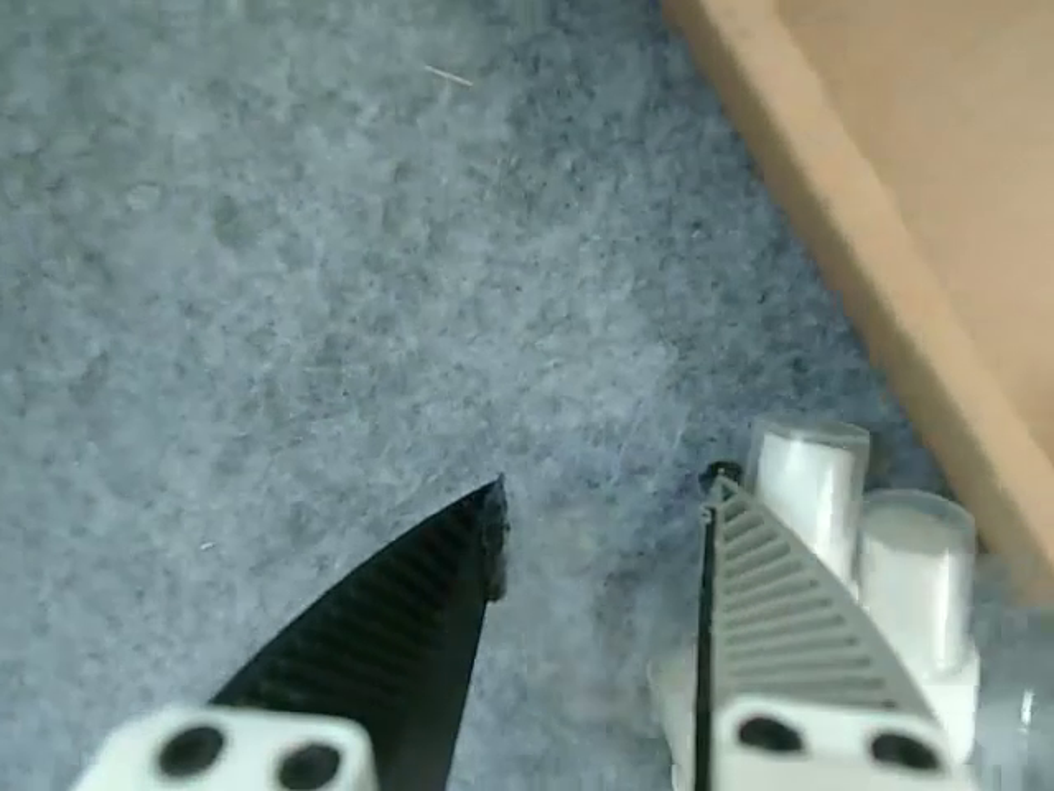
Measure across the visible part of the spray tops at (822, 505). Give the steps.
True size ≈ 1.5 cm
Edges: (761, 500), (861, 509)
Apparent size = sqrt((861 - 761)^2 + (509 - 500)^2) = 100 px
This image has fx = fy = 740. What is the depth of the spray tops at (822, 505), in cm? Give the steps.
Depth = focal length * true size / apparent size = 740 * 1.5 / 100 = 11.1 cm
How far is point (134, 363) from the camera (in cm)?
13.5
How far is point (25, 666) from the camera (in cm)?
16.5
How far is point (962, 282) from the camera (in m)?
0.113
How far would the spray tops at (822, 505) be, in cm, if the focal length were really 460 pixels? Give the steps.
Depth = focal length * true size / apparent size = 460 * 1.5 / 100 = 6.9 cm
